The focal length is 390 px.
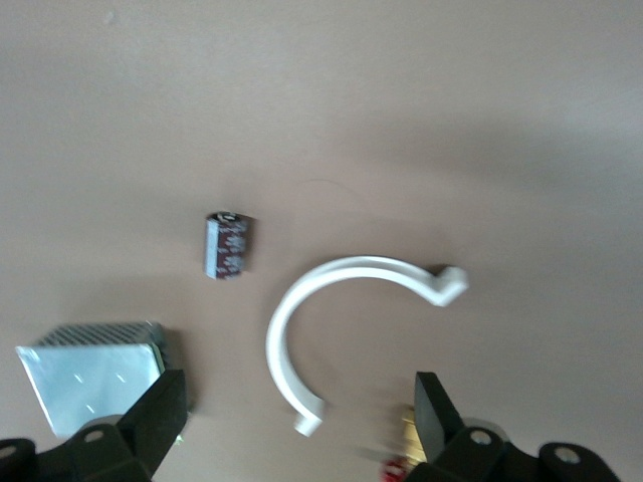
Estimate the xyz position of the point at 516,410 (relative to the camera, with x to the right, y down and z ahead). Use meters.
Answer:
(0.168, 0.144, 0.338)

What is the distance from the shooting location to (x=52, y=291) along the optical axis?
1.174ft

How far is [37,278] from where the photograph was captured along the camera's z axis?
35.5cm

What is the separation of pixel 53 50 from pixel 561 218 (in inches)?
15.41

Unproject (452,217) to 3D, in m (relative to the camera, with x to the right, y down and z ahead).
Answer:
(0.095, -0.021, 0.290)

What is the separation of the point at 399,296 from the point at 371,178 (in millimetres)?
99

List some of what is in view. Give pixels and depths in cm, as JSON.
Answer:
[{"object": "dark cylindrical capacitor", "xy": [228, 245], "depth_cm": 30.1}, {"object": "silver box", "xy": [90, 373], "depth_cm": 33.6}]

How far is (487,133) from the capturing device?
268mm

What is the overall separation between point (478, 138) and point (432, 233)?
75 mm

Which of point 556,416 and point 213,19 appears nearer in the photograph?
point 213,19

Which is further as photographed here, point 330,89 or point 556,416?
point 556,416

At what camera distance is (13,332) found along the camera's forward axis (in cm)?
38.0

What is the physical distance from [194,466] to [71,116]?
35.7 centimetres

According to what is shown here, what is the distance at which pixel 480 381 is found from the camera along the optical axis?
0.333m

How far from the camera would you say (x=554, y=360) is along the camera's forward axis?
318mm

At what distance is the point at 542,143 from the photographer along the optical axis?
0.265m

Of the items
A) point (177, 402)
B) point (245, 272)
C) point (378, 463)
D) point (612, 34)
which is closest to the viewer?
point (177, 402)

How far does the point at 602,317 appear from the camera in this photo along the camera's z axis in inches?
11.84
